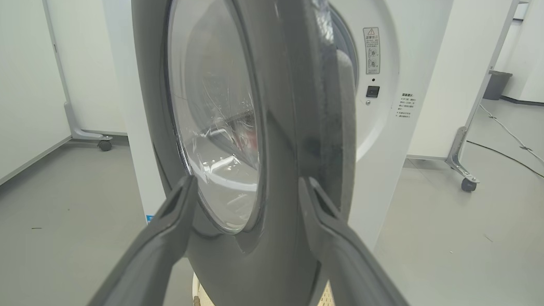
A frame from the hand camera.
How far away does pixel column 396, row 195 sit from the point where this was shot? Its depth is about 97.6 cm.
Pixel column 436, row 1 is how far from the camera? Depth: 37.8 cm.
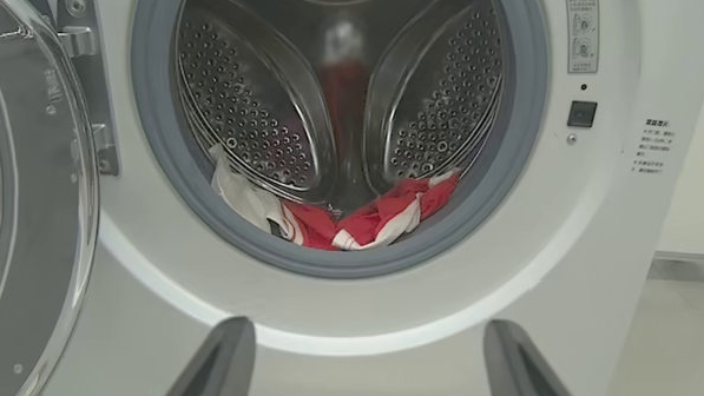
How far away does pixel column 533, row 26 sit from the point where this was shot? Its depth is about 41.9 cm.
Pixel column 469, row 275 is how far from the camera? Depth: 49.9 cm.
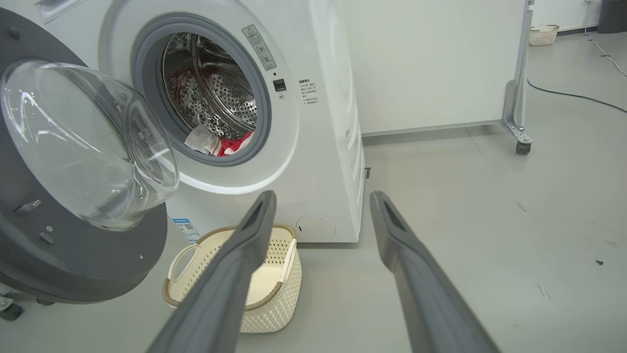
How far away does pixel column 307, row 233 sit from the point where this was shot? Its depth is about 63.8 cm.
Pixel column 395, row 229 is how far from the camera? Depth: 8.3 cm.
